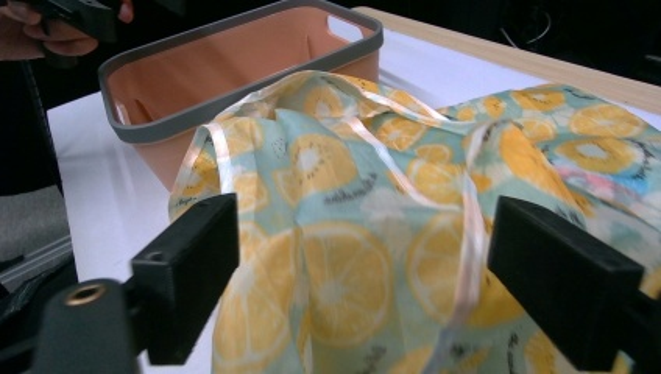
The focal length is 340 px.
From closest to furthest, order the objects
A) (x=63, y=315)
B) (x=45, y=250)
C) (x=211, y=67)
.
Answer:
(x=63, y=315)
(x=211, y=67)
(x=45, y=250)

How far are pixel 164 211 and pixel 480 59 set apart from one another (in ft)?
1.384

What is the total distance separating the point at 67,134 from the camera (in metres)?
0.450

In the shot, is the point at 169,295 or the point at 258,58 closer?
the point at 169,295

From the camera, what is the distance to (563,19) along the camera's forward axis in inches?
54.22

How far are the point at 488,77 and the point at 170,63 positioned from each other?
38.7cm

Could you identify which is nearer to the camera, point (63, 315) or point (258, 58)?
point (63, 315)

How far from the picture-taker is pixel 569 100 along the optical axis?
1.037 ft

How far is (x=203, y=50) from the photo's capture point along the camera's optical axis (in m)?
0.421

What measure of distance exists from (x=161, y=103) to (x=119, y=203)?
150 mm

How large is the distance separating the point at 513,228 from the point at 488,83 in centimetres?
36.6

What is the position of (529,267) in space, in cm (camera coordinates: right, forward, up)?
(4.9, 8.3, -2.0)

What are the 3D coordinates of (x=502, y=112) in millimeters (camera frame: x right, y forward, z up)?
(167, 324, 72)

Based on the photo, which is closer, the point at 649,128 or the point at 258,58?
the point at 649,128

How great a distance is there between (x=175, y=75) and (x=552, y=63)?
18.99 inches

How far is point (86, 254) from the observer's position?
29.6 cm

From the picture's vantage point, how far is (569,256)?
0.071 meters

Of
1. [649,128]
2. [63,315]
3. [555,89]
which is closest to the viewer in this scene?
[63,315]

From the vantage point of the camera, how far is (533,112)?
317 millimetres

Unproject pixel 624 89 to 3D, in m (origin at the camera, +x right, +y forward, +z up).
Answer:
(0.327, 0.371, 0.109)

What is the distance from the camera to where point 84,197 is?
351 millimetres

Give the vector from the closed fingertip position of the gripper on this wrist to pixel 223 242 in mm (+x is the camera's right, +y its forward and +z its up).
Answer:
(-35, -27, -5)

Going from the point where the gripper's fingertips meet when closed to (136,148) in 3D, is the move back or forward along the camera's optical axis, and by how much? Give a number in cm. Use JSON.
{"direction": "forward", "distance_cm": 16.4}

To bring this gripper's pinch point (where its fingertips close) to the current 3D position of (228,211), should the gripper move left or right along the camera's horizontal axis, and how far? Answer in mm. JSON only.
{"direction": "left", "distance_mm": 35}

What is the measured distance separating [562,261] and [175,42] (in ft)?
1.465

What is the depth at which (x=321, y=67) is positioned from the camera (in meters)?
0.307

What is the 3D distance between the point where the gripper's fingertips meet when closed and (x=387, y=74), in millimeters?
380
